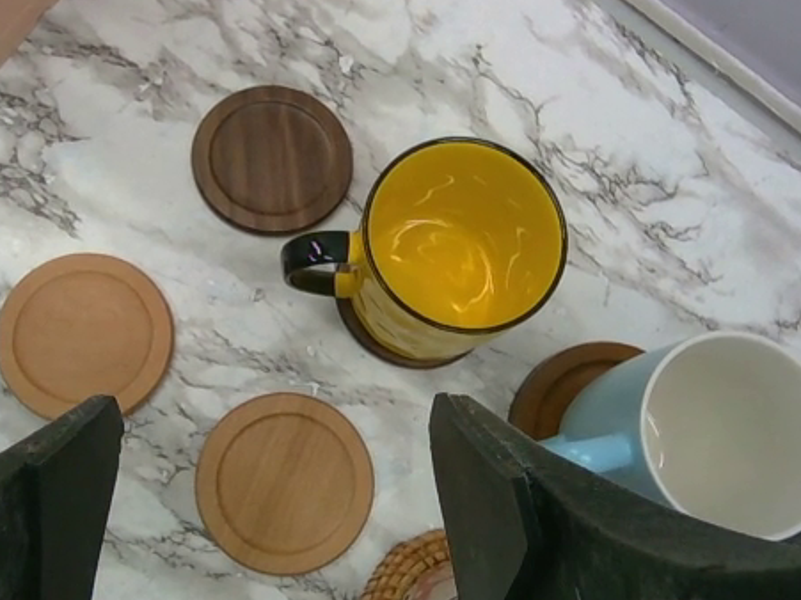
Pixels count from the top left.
Estimate how far from the lens the light blue cup located at column 716, row 425 is. (Unit: cm) Round it. Answer: Looks like 32 cm.
Would you mind estimating how wide the dark coaster located at column 270, row 148 is? (Unit: cm) Round it. Answer: 9 cm or so.
Find the depth of the dark coaster located at column 270, row 148. (Unit: cm) Round it. Answer: Looks like 39 cm.
Please tell me the depth of the yellow cup located at column 455, row 254 as seen from the camera. (Unit: cm) Round it. Answer: Roughly 38 cm.
